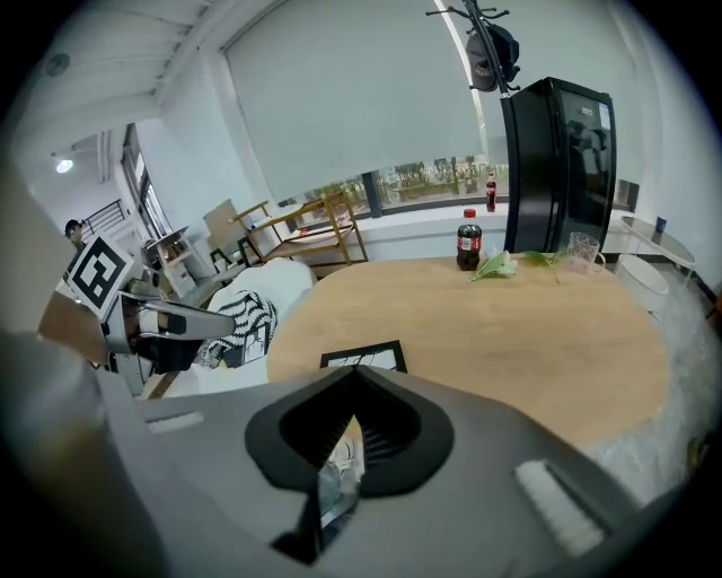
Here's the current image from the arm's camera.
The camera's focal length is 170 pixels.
[request] How far does the spot at (232, 211) sit from the spot at (246, 176) in cm?
[reply] It comes to 42.1 centimetres.
[request] Can you tell how far the spot at (402, 262) is from the camera in cm?
[reply] The camera is 52.7 centimetres from the spot at (402, 262).
[request] Give me the depth of the spot at (245, 361). [cm]
[reply] Approximately 63.9 centimetres.
